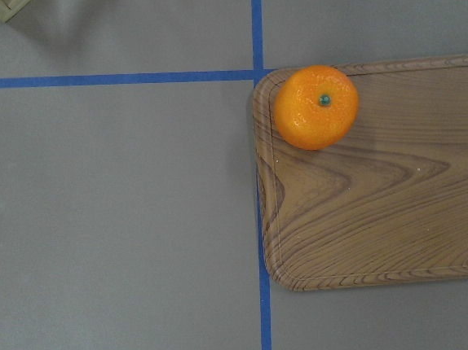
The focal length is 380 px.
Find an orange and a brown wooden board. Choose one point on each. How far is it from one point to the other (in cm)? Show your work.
Orange: pixel (315, 107), depth ~ 31.5 cm
Brown wooden board: pixel (370, 213), depth ~ 36.6 cm
Gap in the image plane ~ 11.4 cm
Depth gap = 36.6 - 31.5 = 5.1 cm
Total distance = sqrt(gap in the image plane**2 + depth gap**2) = sqrt(11.4**2 + 5.1**2) = 12.5 cm
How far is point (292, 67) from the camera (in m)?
0.373
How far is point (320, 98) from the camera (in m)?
0.315
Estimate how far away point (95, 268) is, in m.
0.383
